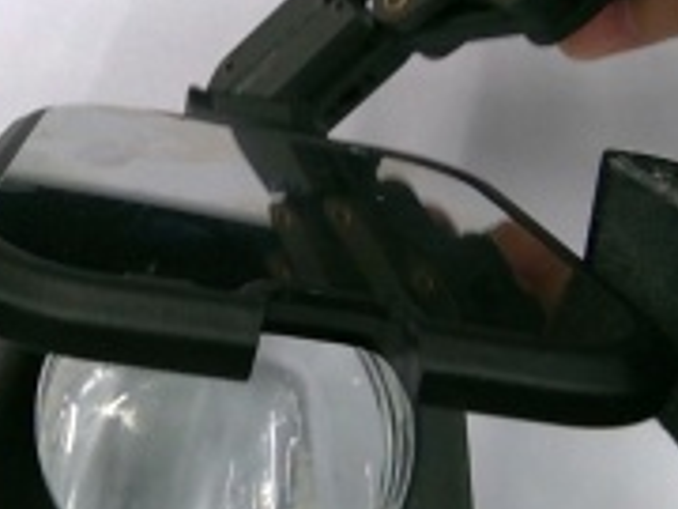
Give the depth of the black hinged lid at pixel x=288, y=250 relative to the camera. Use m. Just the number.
0.084
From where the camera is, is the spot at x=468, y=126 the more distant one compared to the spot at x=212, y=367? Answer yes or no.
Yes.
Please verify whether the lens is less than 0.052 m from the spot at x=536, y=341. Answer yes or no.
No.
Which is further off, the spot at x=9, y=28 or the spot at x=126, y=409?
spot at x=9, y=28
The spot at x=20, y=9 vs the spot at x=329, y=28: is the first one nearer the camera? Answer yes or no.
No.
